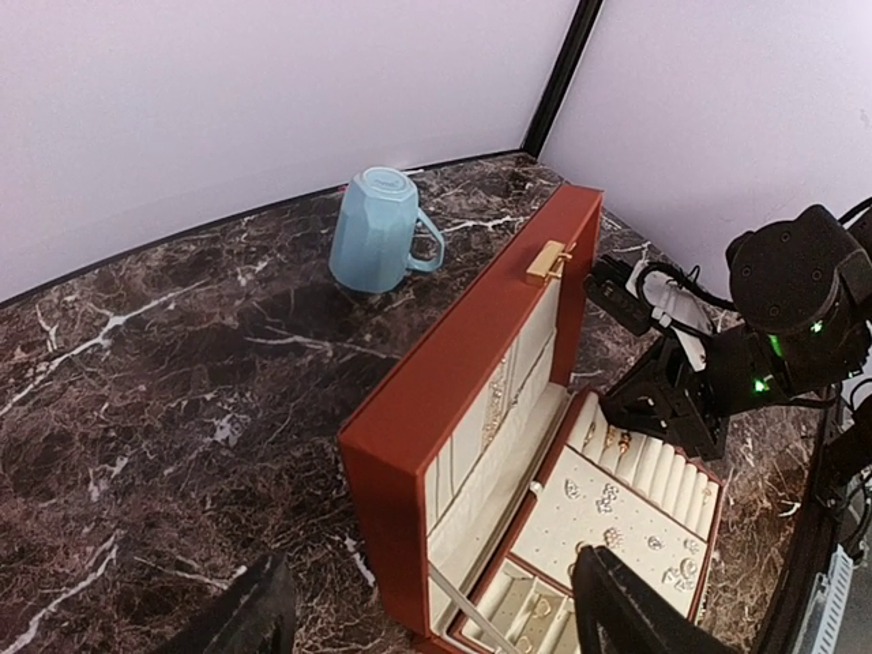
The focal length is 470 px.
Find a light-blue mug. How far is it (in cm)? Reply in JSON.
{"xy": [379, 214], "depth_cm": 41.5}
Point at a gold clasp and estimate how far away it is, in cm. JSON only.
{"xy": [547, 266], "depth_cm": 19.6}
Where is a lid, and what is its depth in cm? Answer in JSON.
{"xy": [510, 334], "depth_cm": 17.1}
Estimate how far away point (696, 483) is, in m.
0.32
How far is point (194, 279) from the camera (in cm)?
43.1
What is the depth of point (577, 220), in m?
0.23
